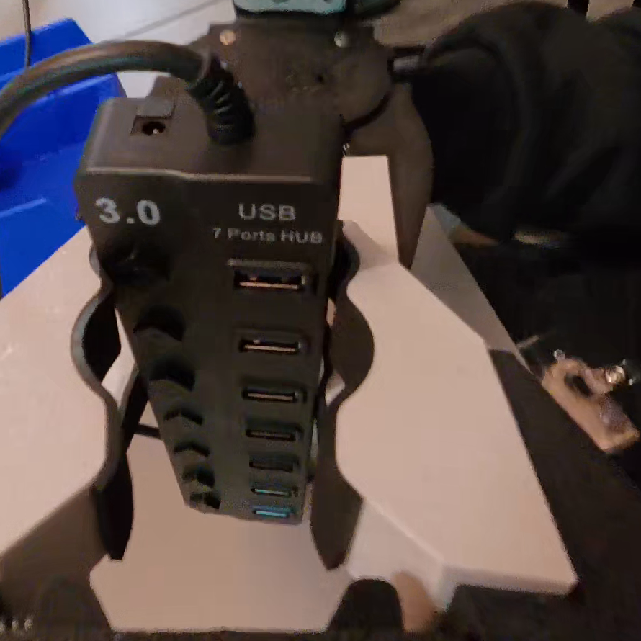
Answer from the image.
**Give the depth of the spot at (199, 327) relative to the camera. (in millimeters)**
Around 119 millimeters.

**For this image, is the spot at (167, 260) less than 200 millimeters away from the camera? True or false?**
True.

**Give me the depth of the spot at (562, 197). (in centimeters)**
Around 31.9 centimeters.

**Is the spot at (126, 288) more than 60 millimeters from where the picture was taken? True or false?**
True.

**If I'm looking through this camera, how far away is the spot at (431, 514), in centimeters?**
Around 7.3 centimeters.

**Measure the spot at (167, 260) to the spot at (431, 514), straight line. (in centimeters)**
Around 6.2 centimeters.

